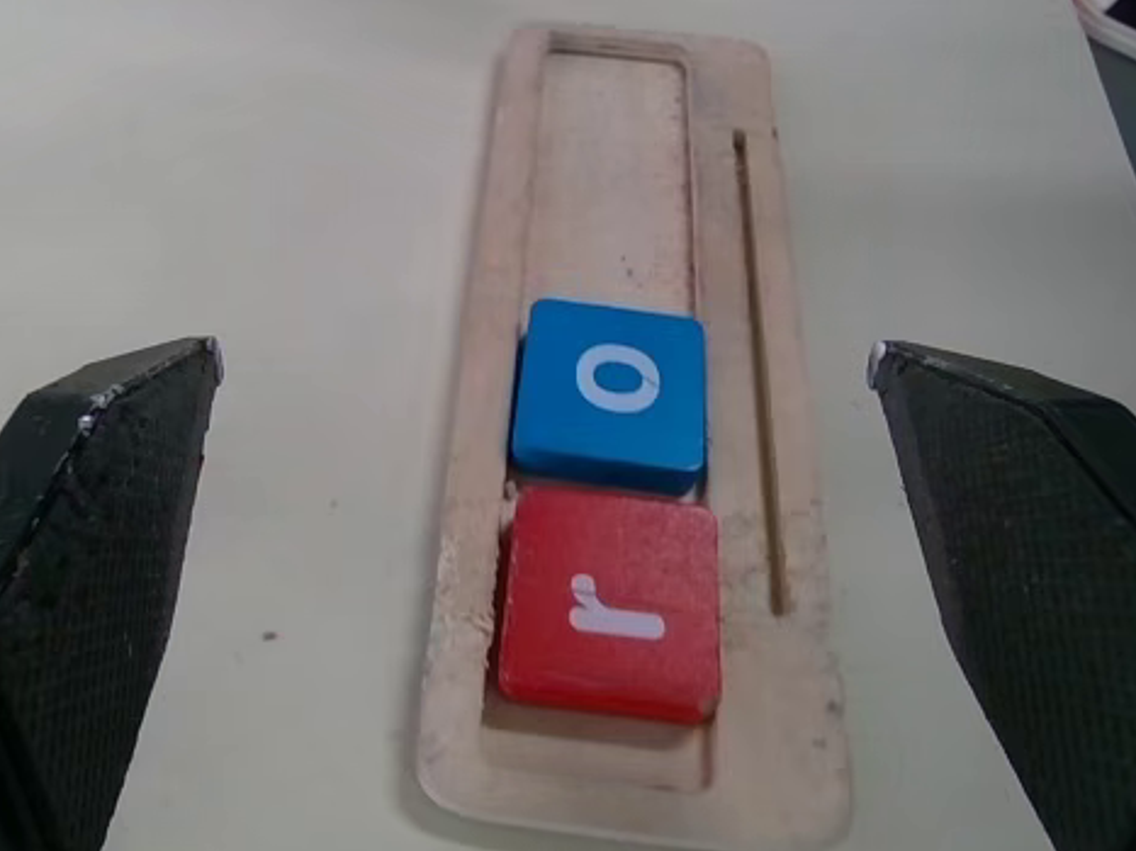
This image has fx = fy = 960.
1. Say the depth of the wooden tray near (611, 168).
About 203 mm
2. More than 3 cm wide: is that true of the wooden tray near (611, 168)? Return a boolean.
True
